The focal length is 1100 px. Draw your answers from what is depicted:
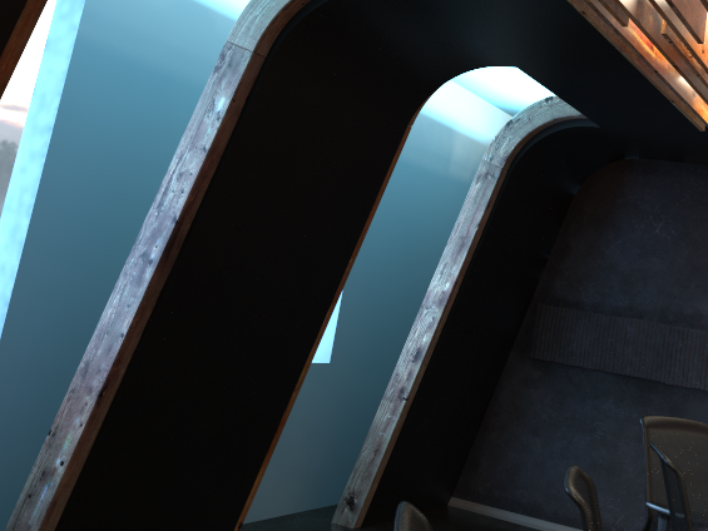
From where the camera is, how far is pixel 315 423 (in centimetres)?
863

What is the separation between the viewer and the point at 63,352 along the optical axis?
20.3 feet

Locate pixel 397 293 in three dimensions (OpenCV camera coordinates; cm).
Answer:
(37, 23, 951)

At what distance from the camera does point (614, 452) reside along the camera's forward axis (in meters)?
9.17

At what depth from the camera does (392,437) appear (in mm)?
8315

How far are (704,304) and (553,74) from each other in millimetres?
3392

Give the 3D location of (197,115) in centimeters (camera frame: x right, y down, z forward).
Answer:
(-75, -70, 526)

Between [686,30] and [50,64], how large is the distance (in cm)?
329

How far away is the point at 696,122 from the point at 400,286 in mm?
3676

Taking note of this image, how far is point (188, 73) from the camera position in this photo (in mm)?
6633

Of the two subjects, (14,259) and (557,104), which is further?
(557,104)

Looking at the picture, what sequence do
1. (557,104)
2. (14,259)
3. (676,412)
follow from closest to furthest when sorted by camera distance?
(14,259), (557,104), (676,412)

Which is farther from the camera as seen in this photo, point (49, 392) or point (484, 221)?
point (484, 221)

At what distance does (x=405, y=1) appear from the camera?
521 centimetres

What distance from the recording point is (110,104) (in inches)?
241

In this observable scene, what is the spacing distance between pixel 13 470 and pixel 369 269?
3.61 metres

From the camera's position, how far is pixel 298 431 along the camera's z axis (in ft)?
27.7

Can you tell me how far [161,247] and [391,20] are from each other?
5.16 feet

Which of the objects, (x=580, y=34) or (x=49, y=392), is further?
(x=49, y=392)

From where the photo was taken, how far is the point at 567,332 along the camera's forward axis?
940cm

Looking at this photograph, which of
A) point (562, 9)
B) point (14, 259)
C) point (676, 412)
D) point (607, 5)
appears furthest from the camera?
point (676, 412)

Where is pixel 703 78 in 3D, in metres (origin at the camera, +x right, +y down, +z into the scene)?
(1.71, -0.89, 5.23)

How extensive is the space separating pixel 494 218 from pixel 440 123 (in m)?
1.82
